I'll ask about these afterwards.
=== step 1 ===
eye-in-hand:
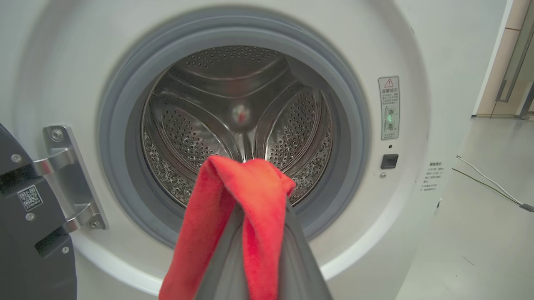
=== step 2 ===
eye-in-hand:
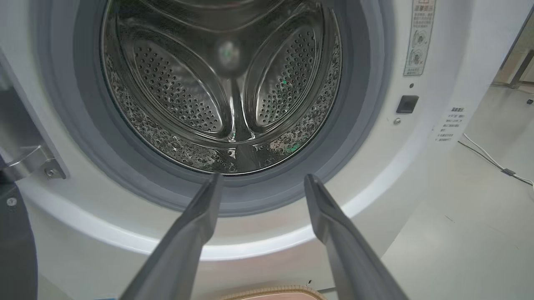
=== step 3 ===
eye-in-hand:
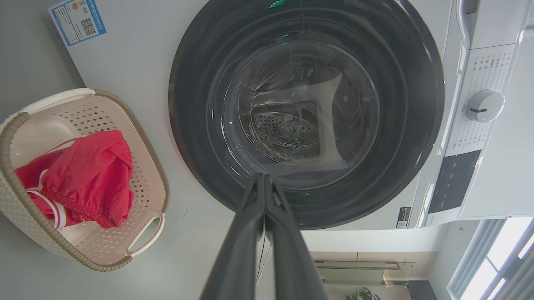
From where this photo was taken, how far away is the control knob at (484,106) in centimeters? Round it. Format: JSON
{"value_cm": 31}
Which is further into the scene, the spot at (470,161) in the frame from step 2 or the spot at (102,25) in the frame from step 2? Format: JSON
{"value": "spot at (470,161) in the frame from step 2"}
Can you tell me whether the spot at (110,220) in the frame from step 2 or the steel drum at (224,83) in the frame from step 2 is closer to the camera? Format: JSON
{"value": "spot at (110,220) in the frame from step 2"}
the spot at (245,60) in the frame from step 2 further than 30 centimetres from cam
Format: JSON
{"value": true}
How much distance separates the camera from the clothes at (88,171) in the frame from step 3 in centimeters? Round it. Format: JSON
{"value_cm": 29}
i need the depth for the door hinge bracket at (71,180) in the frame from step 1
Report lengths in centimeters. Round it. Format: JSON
{"value_cm": 23}
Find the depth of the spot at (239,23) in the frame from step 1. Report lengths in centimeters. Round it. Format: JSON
{"value_cm": 19}
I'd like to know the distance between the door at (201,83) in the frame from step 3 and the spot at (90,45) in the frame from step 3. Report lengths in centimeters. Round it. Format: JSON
{"value_cm": 23}
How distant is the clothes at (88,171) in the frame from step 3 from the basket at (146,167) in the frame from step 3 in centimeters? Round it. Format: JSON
{"value_cm": 15}
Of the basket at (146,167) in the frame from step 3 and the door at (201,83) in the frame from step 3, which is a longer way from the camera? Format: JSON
{"value": "basket"}
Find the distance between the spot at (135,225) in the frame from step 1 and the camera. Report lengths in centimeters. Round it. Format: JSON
{"value_cm": 27}
